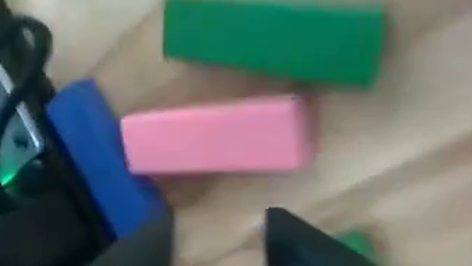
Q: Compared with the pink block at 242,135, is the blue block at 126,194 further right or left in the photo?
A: Left
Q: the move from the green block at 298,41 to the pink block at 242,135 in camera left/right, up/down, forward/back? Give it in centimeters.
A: 1.6 cm to the left, then 3.1 cm down, then 2.2 cm forward
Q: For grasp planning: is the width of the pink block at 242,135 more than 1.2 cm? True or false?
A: True
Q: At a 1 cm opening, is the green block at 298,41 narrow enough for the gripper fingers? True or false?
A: False
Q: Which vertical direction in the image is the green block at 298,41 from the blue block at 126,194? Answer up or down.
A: Up
